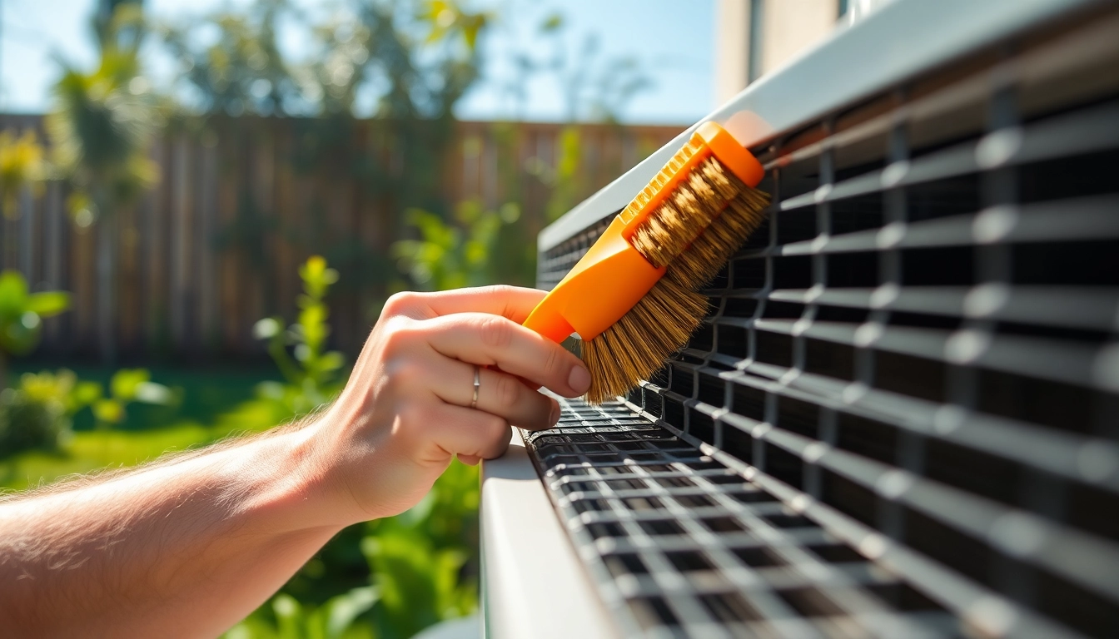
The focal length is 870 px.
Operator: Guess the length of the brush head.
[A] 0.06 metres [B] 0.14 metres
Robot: B
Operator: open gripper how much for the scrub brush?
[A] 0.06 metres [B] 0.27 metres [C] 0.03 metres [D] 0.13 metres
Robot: A
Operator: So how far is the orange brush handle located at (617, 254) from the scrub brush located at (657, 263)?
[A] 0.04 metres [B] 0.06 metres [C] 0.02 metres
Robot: C
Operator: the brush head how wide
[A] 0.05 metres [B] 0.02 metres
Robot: A
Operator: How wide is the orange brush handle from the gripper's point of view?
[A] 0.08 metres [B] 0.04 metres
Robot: B
